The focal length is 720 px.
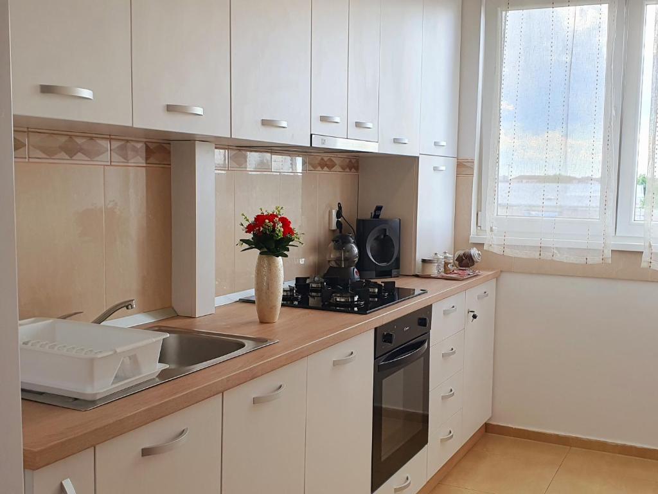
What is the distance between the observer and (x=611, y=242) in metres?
3.61

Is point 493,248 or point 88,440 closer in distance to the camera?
point 88,440

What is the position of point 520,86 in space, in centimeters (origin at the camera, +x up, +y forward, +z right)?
(83, 376, 100)

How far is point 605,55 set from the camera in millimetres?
3582

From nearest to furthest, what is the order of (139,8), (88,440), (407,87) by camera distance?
(88,440) → (139,8) → (407,87)

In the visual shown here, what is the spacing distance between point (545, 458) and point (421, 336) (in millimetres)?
1248

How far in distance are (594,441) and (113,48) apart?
3.18m

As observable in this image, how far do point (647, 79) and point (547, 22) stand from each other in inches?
22.3

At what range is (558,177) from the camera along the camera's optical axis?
3707mm

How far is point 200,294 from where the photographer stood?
7.93 feet

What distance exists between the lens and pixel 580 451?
3781 mm

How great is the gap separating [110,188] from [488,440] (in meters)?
2.59

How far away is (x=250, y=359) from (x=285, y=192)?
1353 mm

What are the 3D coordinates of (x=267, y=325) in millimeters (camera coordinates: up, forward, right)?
(-251, 2309, -195)

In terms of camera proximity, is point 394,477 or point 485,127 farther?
point 485,127

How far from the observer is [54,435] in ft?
4.19

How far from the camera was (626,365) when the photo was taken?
3691 millimetres

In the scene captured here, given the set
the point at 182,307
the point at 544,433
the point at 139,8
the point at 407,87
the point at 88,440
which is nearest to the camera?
the point at 88,440

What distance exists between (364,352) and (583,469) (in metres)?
1.75

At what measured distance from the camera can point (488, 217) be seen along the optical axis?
3855 mm

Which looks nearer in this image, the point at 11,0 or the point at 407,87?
the point at 11,0

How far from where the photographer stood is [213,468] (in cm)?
168

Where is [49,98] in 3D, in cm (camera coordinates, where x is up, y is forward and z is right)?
(31, 153, -59)
